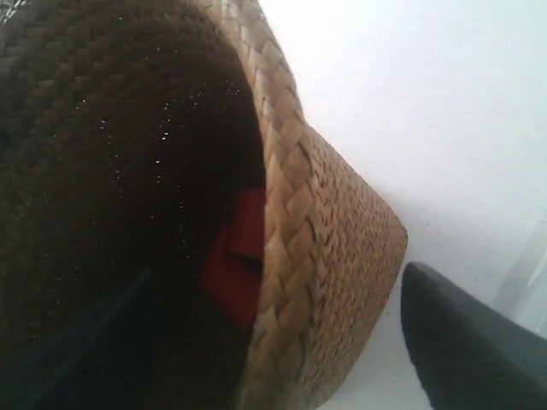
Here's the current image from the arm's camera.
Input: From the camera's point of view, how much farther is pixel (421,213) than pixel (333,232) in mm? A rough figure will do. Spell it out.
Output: One hundred forty-four millimetres
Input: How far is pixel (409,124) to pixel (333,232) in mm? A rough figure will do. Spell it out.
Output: Two hundred two millimetres
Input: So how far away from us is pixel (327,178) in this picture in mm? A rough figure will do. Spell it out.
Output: One hundred eighty-three millimetres
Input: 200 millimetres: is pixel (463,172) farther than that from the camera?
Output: Yep
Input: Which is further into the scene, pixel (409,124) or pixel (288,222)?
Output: Pixel (409,124)
